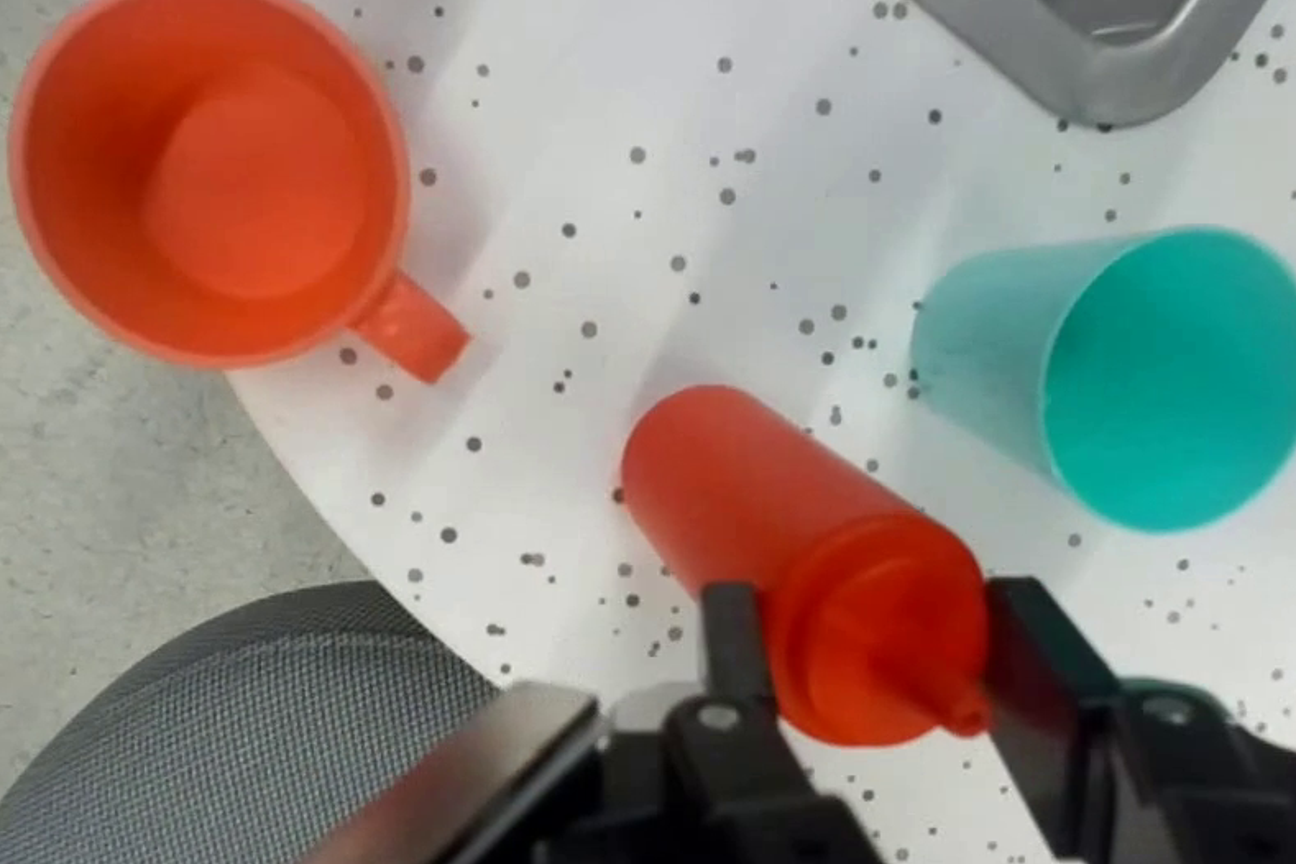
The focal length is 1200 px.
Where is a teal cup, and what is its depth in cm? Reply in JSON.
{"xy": [1175, 376], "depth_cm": 20.3}
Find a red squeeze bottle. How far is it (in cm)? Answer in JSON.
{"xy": [767, 493], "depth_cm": 18.2}
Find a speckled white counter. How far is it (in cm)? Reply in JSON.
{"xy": [551, 493], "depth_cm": 24.4}
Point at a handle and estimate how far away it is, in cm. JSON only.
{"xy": [411, 332], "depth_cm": 20.1}
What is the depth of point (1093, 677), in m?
0.137
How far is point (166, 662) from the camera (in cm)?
36.3
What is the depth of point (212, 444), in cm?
76.9
